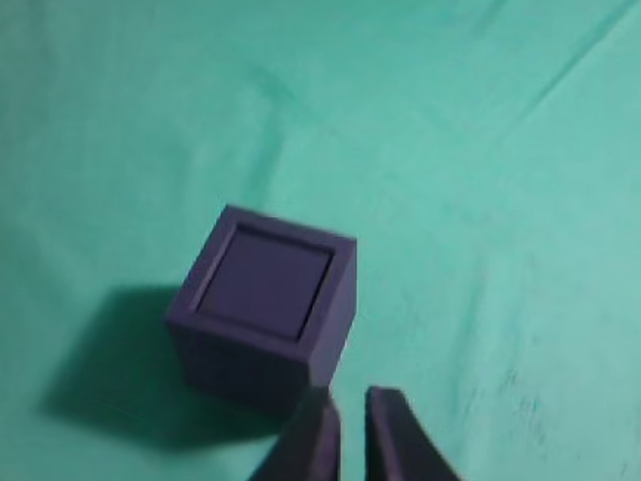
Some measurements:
How broad is the flat purple-navy square @ x=262, y=284? Report lengths in millimetres. No need to be exact. Tell me briefly.

56 millimeters, roughly.

How far is the flat purple-navy square @ x=262, y=284 from where the picture was taken? Report lengths in millimetres. No need to be exact. Tell me briefly.

I'd estimate 384 millimeters.

